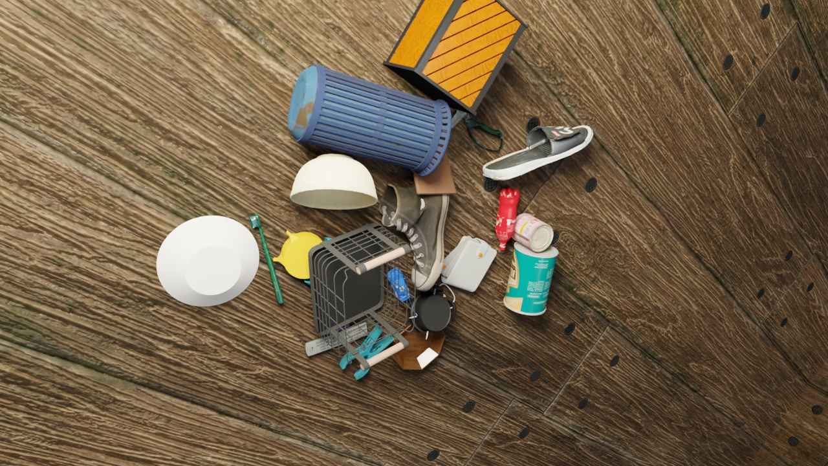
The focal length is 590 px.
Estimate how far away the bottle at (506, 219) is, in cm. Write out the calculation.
Edges: (510, 187), (501, 250)
True span across the view ~ 14.0 cm
Span in the image = sqrt((510 - 501)**2 + (250 - 187)**2) = 64 px
Distance = focal length * true span / span in the image = 590 * 14.0 / 64 = 129.1 cm
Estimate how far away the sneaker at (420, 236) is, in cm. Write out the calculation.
Edges: (414, 187), (414, 286)
True span across the view ~ 19.5 cm
Span in the image = 286 - 187 = 99 px
Distance = focal length * true span / span in the image = 590 * 19.5 / 99 = 116.2 cm
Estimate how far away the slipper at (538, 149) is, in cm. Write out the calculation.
Edges: (482, 171), (590, 127)
True span across the view ~ 24.3 cm
Span in the image = sqrt((590 - 482)**2 + (171 - 127)**2) = 117 px
Distance = focal length * true span / span in the image = 590 * 24.3 / 117 = 122.5 cm
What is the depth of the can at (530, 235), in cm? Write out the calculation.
Edges: (515, 220), (553, 241)
True span across the view ~ 9.7 cm
Span in the image = sqrt((553 - 515)**2 + (241 - 220)**2) = 43 px
Distance = focal length * true span / span in the image = 590 * 9.7 / 43 = 133.1 cm
